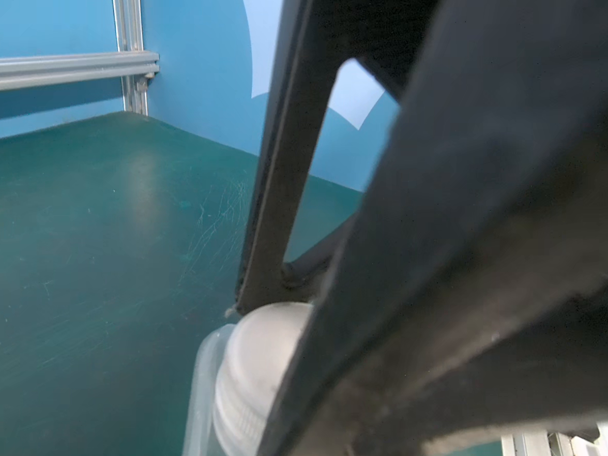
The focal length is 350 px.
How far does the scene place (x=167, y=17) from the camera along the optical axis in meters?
0.64

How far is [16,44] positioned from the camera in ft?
1.68

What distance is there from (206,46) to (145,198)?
1.067ft

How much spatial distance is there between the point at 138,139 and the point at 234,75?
0.636 feet

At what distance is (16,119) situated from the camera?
523 mm

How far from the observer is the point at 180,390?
0.23 m

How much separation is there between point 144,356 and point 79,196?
24.4 cm

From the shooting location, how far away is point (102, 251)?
336mm

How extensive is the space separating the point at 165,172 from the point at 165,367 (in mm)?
316

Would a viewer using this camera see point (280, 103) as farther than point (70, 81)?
No

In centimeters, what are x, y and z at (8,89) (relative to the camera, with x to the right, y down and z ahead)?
(-38.9, -16.8, 47.4)

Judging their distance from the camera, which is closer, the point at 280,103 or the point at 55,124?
the point at 280,103

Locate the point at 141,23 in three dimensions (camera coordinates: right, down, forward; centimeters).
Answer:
(-28.7, -33.1, 65.8)

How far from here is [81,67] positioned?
564mm

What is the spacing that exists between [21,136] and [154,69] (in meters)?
0.26

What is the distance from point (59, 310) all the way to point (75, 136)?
0.37m

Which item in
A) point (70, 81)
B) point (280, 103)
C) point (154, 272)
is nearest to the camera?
point (280, 103)

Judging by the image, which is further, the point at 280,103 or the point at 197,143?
the point at 197,143

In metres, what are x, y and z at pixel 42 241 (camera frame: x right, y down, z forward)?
(-0.253, 0.013, 0.330)

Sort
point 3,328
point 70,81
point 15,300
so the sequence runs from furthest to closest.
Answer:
point 70,81 > point 15,300 > point 3,328

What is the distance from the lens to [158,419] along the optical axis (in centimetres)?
21.3

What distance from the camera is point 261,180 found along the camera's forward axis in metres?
0.09

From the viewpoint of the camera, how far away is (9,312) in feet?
0.84
